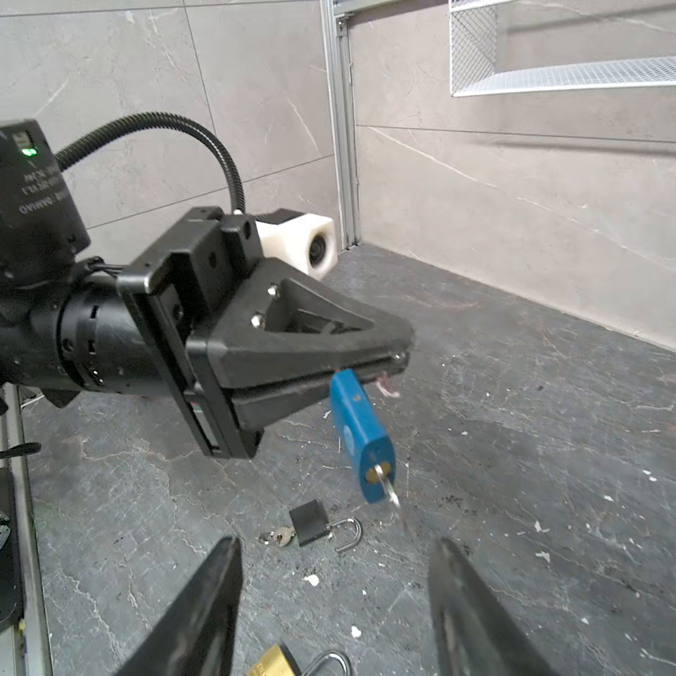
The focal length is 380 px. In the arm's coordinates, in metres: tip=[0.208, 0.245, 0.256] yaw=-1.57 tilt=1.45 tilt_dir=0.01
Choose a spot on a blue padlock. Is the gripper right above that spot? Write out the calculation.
Blue padlock: pixel (360, 432)
Where the gripper would land: below the image
Error right in the image ≈ 0.009 m
Error up in the image ≈ 0.039 m
Image right, in the arm's axes = (cos(yaw), sin(yaw)) = (cos(-1.57), sin(-1.57)) = (0.001, -1.000)
Image up, in the arm's axes = (-sin(yaw), cos(yaw)) = (1.000, 0.001)
Move = error right × image right + error up × image up = 0.009 × (0.001, -1.000) + 0.039 × (1.000, 0.001) = (0.039, -0.009) m
Target = tip + move = (0.208, 0.245) + (0.039, -0.009) = (0.247, 0.236) m
Length of the move = √(0.039² + (-0.009)²) = 0.040 m
Lined up (within 0.02 m)? 0.040 ≥ 0.02, so no
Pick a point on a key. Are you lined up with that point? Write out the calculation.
Key: pixel (387, 486)
Where the gripper would land: below the image
Error right in the image ≈ 0.017 m
Error up in the image ≈ 0.034 m
Image right, in the arm's axes = (cos(yaw), sin(yaw)) = (cos(-1.57), sin(-1.57)) = (0.001, -1.000)
Image up, in the arm's axes = (-sin(yaw), cos(yaw)) = (1.000, 0.001)
Move = error right × image right + error up × image up = 0.017 × (0.001, -1.000) + 0.034 × (1.000, 0.001) = (0.034, -0.017) m
Target = tip + move = (0.208, 0.245) + (0.034, -0.017) = (0.242, 0.228) m
Length of the move = √(0.034² + (-0.017)²) = 0.038 m
Lined up (within 0.02 m)? 0.038 ≥ 0.02, so no
